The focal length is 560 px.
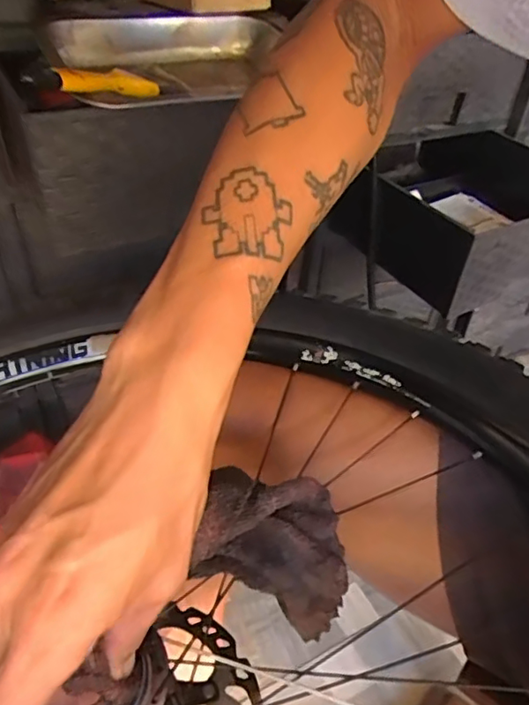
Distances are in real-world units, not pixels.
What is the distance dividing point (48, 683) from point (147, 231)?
0.407m

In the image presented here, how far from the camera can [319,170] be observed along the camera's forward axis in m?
0.279

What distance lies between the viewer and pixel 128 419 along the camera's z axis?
0.222 meters

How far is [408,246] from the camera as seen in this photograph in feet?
2.712

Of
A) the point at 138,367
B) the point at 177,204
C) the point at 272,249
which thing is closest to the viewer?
the point at 138,367

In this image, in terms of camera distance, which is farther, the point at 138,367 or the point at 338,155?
the point at 338,155

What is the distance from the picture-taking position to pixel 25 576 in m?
0.197

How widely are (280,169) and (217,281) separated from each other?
0.065m

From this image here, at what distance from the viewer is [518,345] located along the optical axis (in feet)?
4.654

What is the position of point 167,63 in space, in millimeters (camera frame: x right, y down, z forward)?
(-103, -305, 593)

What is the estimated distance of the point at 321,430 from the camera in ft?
1.413

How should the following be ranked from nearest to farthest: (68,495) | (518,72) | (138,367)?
(68,495) < (138,367) < (518,72)

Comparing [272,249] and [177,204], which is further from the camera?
[177,204]

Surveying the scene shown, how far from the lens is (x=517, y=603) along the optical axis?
1.311 ft

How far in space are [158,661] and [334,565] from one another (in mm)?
108

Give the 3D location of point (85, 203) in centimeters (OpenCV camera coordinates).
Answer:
(-15.4, -12.8, 48.3)

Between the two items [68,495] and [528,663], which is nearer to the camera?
[68,495]

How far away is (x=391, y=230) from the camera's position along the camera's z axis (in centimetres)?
81.1

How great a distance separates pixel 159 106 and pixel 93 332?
19.8 centimetres

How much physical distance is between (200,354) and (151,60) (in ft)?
1.565

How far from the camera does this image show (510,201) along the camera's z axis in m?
1.031

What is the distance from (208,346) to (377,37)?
0.183m

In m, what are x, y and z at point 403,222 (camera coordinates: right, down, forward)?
(0.200, -0.188, 0.811)
